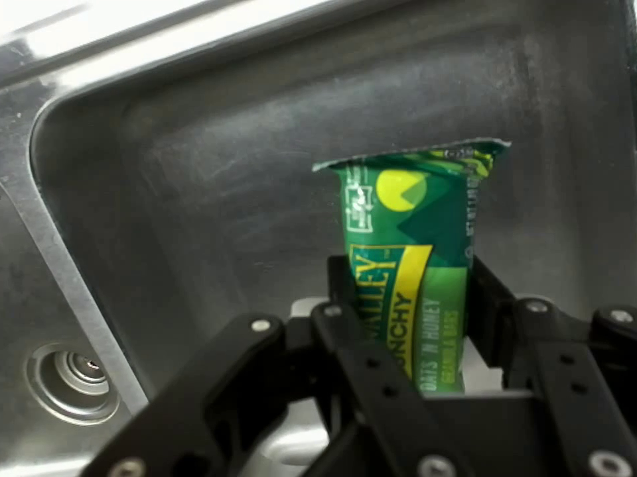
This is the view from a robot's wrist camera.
[INFO] farther-by the surface at (6, 408) vs the green lunch bar at (408, 218) (cm): 45
[INFO] closer: the surface at (145, 360) or the surface at (614, 64): surface at (614, 64)
[INFO] distance from camera to the surface at (500, 356) (cm): 13
[INFO] the surface at (627, 61) z distance from camera (cm): 25
